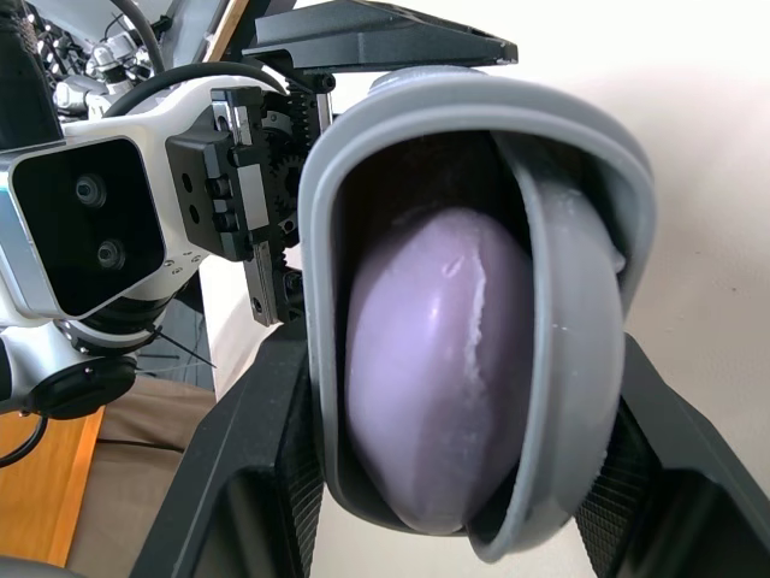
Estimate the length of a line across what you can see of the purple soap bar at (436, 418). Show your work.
True span ≈ 4.3 cm
Edge pixels: (433, 534), (444, 210)
Span in the image = √((444 − 433)² + (534 − 210)²) = 324 px
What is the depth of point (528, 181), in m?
0.056
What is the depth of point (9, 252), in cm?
10.4
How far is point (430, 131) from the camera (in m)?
0.053
